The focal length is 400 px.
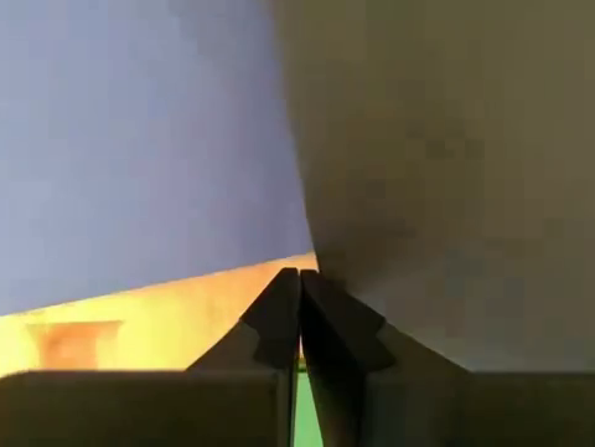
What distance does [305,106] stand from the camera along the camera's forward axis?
0.376 ft

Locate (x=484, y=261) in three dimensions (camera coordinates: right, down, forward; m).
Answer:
(0.055, 0.011, 0.122)

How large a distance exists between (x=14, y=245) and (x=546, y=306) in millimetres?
171

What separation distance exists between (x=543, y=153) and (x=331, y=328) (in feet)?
0.273

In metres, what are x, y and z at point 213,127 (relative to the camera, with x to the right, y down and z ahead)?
(-0.025, -0.028, 0.117)

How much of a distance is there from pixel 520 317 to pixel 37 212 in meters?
0.155

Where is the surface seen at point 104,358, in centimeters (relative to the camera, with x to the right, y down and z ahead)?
(-7.0, 4.9, 13.9)

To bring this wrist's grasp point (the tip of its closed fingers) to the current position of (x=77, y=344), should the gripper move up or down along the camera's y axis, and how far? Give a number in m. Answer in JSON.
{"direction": "down", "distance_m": 0.025}

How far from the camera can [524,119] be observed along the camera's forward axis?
11.3 cm

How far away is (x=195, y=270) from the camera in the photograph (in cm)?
12.9

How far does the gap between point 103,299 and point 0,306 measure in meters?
0.039

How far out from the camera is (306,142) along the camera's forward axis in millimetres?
117

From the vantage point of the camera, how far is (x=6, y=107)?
0.116m

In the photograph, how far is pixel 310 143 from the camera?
0.383ft

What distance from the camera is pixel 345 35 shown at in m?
0.110

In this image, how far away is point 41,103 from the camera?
0.116 meters

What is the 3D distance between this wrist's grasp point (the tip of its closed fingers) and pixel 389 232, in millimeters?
32

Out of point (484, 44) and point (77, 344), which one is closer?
point (484, 44)

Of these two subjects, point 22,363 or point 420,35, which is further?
point 22,363

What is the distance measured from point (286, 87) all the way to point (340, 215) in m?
0.040

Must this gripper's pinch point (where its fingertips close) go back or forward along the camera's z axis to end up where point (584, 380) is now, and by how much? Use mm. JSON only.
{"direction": "back", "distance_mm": 72}

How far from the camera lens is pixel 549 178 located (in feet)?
0.382

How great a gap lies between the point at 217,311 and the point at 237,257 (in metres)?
0.021

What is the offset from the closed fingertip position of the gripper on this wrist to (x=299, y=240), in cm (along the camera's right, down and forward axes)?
(-0.1, -1.3, 1.5)
